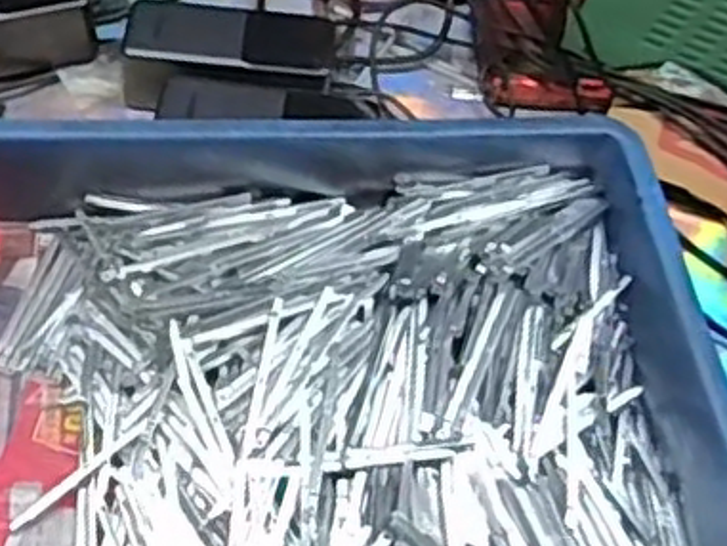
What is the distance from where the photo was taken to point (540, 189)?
24.45 inches

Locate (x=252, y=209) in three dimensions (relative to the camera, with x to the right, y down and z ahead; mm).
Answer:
(-62, -36, 609)

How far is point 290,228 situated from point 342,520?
0.541 feet

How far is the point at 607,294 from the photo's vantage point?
23.30 inches

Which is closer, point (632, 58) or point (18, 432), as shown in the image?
point (18, 432)

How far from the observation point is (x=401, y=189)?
0.62 m

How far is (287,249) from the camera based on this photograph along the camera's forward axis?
0.59 meters

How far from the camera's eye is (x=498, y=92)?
711 millimetres

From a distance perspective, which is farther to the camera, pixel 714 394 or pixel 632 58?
pixel 632 58

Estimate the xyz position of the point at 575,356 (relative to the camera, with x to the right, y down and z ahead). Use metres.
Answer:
(0.105, 0.041, 0.574)

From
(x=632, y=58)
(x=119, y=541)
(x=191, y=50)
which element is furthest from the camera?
(x=632, y=58)

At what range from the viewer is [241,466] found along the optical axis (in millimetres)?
517

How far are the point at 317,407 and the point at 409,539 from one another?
2.91 inches

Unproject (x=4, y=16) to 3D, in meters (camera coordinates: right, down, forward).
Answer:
(-0.220, -0.157, 0.643)

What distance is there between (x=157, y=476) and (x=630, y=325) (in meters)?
0.25

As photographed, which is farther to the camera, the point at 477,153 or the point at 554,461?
the point at 477,153

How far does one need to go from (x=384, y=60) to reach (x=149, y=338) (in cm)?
26.7

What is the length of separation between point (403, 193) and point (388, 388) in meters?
0.12

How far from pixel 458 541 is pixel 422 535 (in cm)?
1.6

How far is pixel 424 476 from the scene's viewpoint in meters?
0.52

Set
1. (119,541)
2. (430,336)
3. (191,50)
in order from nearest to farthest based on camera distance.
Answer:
(119,541), (430,336), (191,50)

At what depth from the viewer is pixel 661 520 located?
0.55 m

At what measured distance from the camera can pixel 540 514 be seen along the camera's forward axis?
532mm
